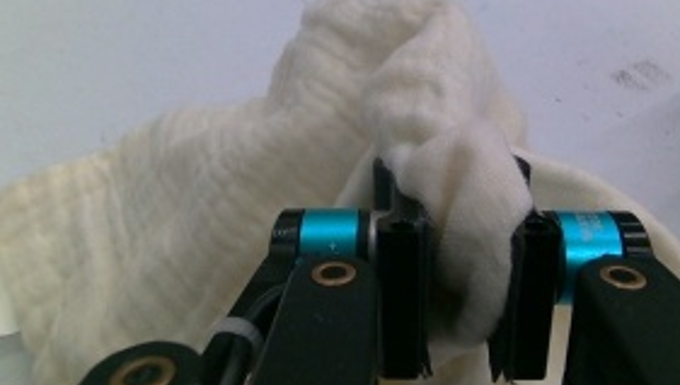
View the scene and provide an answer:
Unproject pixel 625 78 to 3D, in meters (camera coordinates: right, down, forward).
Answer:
(0.197, -0.078, 0.339)

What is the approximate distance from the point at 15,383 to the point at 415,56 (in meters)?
0.153

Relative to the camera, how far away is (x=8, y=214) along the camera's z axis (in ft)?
0.629

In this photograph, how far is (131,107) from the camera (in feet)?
0.764

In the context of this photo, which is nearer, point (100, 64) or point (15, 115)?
point (15, 115)

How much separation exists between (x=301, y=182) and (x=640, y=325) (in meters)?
0.091

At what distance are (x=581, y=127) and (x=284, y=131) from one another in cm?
23.4

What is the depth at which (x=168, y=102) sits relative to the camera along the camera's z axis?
0.784 ft

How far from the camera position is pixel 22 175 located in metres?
0.206

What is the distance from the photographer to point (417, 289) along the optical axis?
8.2 cm

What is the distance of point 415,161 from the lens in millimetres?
90

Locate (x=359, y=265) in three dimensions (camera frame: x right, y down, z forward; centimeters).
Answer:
(0.3, 1.0, 7.4)

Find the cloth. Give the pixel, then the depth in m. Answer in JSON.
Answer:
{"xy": [453, 240], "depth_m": 0.086}

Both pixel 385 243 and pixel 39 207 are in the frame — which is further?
pixel 39 207

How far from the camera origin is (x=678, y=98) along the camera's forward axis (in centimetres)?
34.0

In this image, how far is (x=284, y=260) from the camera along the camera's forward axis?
8.3 cm

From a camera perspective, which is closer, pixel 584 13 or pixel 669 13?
pixel 584 13

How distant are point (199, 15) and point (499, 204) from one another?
0.234 meters
